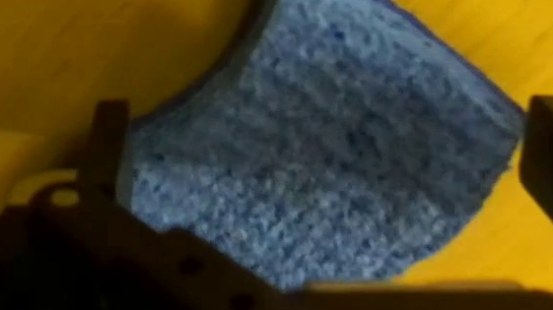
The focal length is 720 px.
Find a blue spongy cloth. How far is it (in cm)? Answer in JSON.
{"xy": [322, 158], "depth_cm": 15.8}
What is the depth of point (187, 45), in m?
0.164
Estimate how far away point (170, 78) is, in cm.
16.7
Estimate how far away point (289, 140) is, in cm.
15.7
